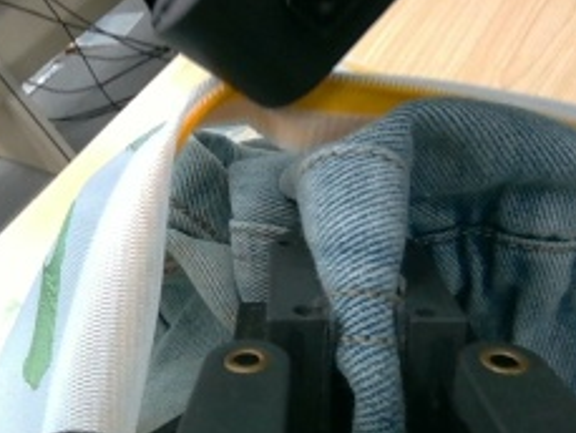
What depth would a depth sensor at the camera report for the jeans at 519,247 in inches? Answer in JSON. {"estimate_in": 4.0}
Find the distance between the point at 310,270 and the camera. Answer in inches. Answer in JSON. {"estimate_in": 3.4}
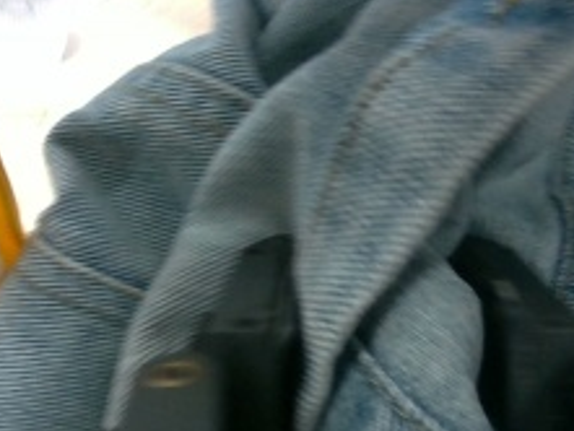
What depth would a depth sensor at the camera report for the point at 48,286 in inches? Answer in JSON. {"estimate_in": 3.9}
Find the distance between the point at 190,258 and the camera. Answer in inches. Answer in JSON. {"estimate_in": 3.6}
